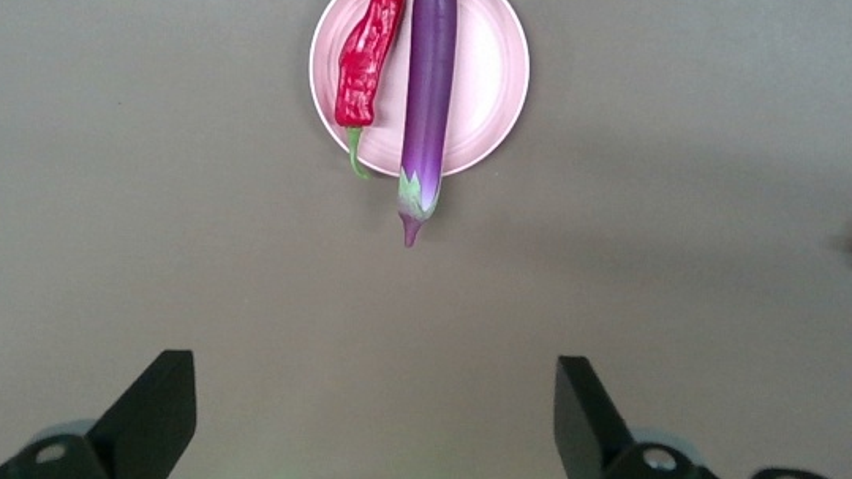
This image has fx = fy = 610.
Question: quick check: the pink plate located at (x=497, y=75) left or right of the tool tip
Reply in plain English.
Answer: That's right.

Question: Shift needed to aim at the eggplant, excluding any forward motion in centimeters? Reply in plain English.
Answer: Move 2.0 cm to the right and 9.8 cm up.

Question: Teleop check: in the wrist view, should I jog up or down to line up with the pink plate, and how far in centimeters? Reply in plain English.
Answer: Offset is 10.5 cm up.

Question: How far away from the viewer does the pink plate sit in centimeters? Reply in plain English.
Answer: The depth is 56.3 cm.

